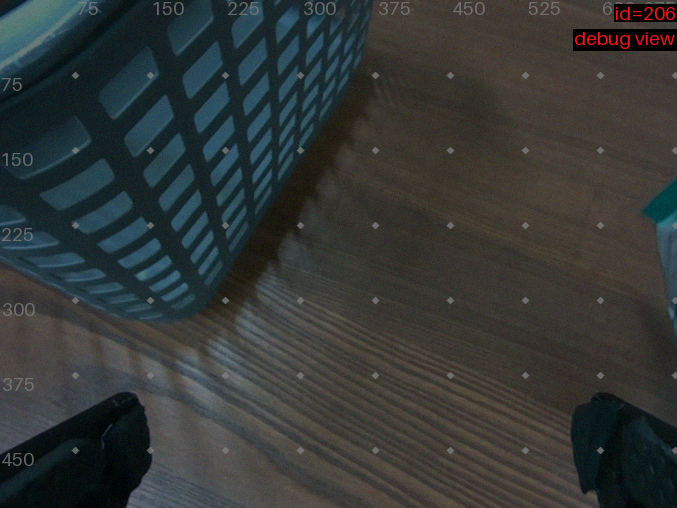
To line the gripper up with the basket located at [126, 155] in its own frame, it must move one inch up.
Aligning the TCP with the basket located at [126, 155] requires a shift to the left.
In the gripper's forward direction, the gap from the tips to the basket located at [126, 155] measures four inches.
